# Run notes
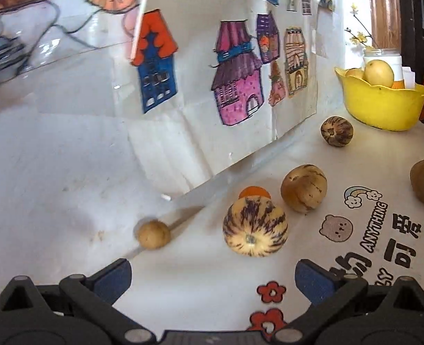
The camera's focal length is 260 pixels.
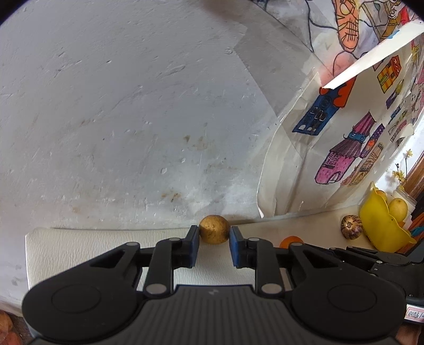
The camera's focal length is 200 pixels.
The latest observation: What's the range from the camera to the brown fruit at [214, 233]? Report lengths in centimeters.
15.7
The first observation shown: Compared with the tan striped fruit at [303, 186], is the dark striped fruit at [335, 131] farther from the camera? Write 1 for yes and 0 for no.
1
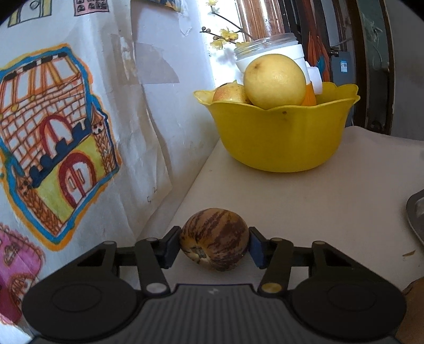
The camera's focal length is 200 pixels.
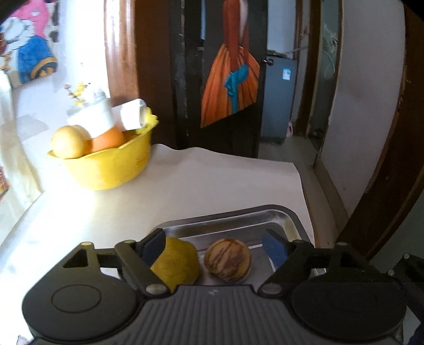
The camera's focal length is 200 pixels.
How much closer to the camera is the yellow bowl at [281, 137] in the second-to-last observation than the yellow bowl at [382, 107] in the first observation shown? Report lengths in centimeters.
20.4
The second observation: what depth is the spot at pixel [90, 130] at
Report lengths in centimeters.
8.3
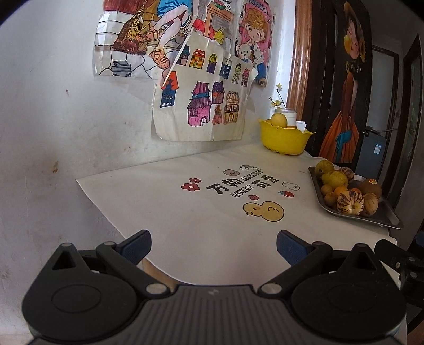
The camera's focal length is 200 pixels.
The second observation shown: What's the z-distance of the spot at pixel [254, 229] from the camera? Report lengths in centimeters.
21.9
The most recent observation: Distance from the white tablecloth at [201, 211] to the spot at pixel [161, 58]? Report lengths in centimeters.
30.5
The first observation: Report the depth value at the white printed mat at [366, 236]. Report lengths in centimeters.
20.9
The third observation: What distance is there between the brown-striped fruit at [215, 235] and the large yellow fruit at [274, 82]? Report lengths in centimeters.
12.1
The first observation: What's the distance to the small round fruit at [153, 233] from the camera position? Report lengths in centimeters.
20.9
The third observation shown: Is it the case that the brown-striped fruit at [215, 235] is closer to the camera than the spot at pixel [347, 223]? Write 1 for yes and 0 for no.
1
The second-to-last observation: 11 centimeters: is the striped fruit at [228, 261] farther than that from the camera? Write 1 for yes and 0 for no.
1
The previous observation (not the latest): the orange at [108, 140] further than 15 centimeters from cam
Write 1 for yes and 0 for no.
1
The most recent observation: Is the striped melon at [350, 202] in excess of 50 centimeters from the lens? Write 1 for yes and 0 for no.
0
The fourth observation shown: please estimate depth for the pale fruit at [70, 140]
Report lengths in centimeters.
22.1
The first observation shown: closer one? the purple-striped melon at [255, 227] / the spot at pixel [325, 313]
spot at pixel [325, 313]
